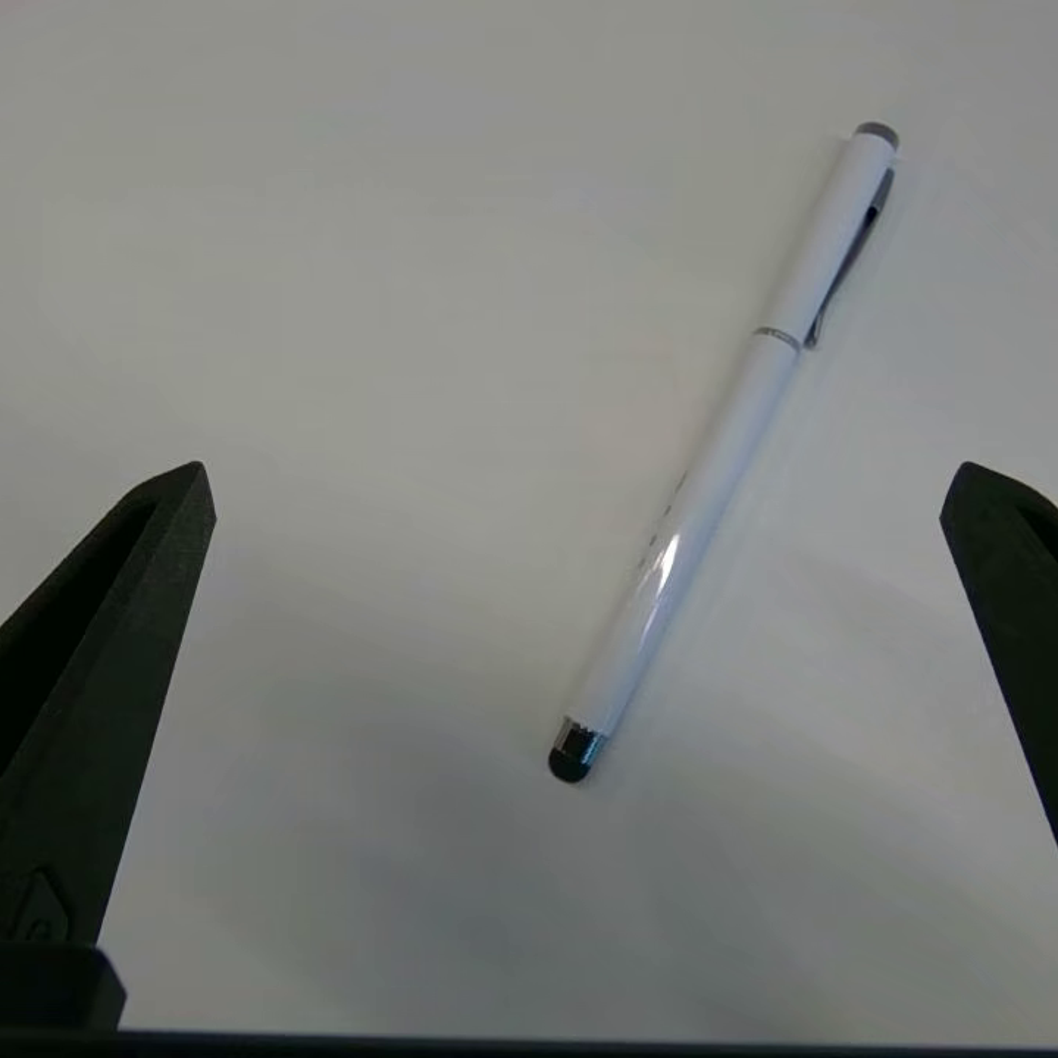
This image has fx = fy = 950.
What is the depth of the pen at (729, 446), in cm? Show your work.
Actual size ≈ 15.5 cm
Opposite edges: (563, 779), (889, 128)
Apparent size = sqrt((889 - 563)^2 + (779 - 128)^2) = 728 px
Depth = focal length * actual size / apparent size = 950 * 15.5 / 728 = 20.2 cm
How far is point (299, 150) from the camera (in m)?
0.23
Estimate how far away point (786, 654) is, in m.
0.19
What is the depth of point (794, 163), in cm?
21.0
